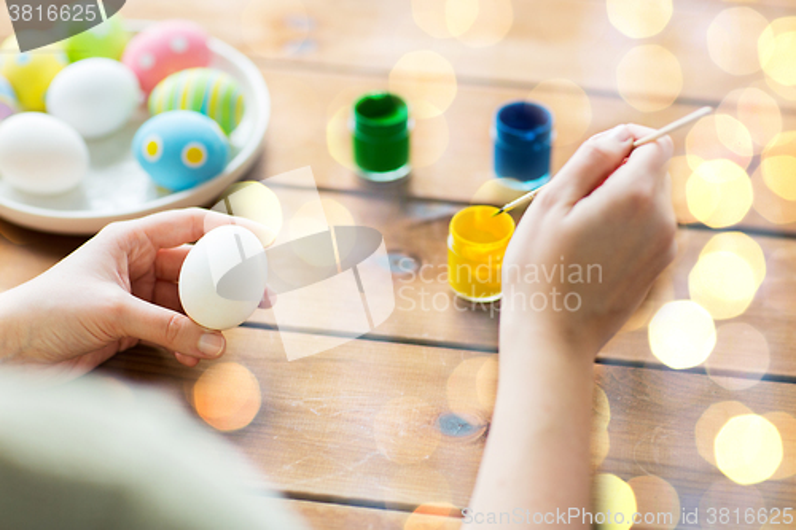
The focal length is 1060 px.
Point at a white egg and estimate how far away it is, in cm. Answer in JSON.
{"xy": [223, 277], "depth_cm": 52.8}
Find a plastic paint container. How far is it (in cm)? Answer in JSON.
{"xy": [478, 252], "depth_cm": 56.7}
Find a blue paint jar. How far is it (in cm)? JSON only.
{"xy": [522, 144], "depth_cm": 62.3}
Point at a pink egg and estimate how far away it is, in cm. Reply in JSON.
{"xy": [166, 51], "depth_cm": 68.1}
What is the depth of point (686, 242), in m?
0.611
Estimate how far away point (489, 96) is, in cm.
70.1
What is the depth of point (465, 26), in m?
0.753
